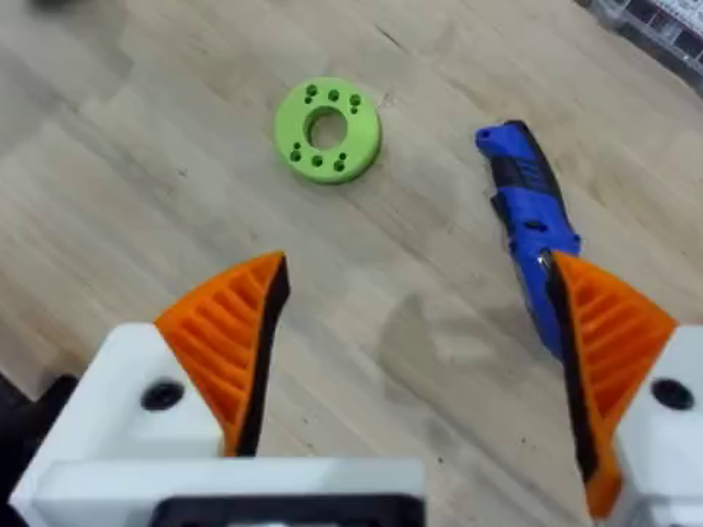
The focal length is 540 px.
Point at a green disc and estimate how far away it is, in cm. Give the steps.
Pixel: (334, 166)
Edges: (328, 78), (328, 183)
Size in the image = 183 - 78 = 105 px
Real size ≈ 9.0 cm
Distance from the camera = focal length × real size / size in the image = 540 × 9.0 / 105 = 46.3 cm
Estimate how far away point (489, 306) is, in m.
0.456
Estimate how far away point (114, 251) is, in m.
0.477
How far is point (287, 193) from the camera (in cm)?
47.2
